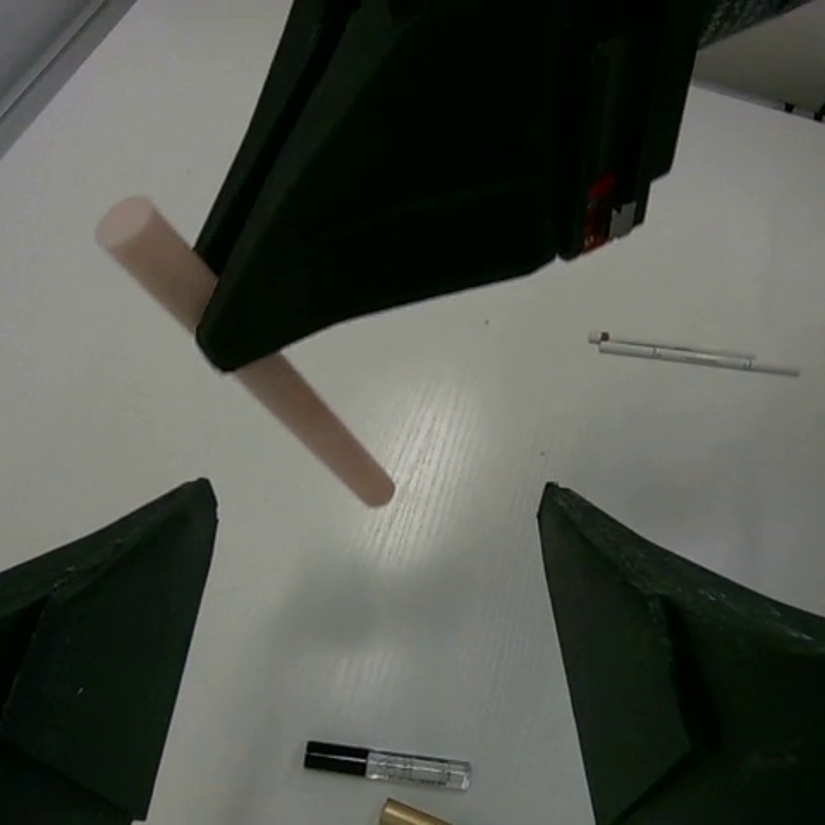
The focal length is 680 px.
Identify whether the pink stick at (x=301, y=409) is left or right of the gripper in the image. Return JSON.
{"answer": "left"}

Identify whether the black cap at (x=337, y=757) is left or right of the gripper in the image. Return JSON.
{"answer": "left"}

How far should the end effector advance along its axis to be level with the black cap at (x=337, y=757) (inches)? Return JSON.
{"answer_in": 0.4}

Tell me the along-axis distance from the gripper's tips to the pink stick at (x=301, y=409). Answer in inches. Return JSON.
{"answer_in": 1.2}

